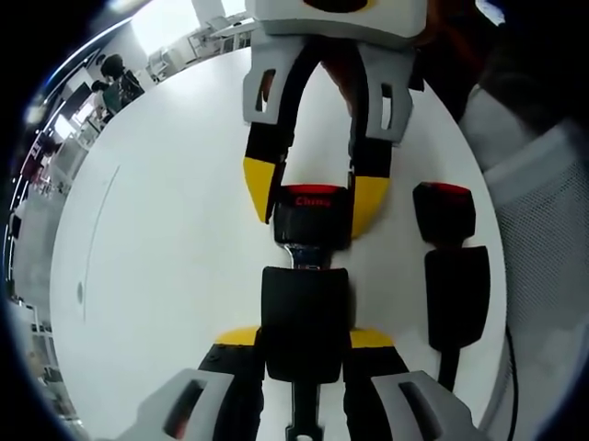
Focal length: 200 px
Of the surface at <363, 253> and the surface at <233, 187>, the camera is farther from the surface at <233, 187>.
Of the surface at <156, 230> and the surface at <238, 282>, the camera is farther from the surface at <156, 230>.
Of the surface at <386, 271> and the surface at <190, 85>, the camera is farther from the surface at <190, 85>.
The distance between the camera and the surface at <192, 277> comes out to 139 mm.
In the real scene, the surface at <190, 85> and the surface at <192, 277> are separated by 394 mm, point to point.
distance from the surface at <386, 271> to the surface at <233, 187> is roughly 142 mm
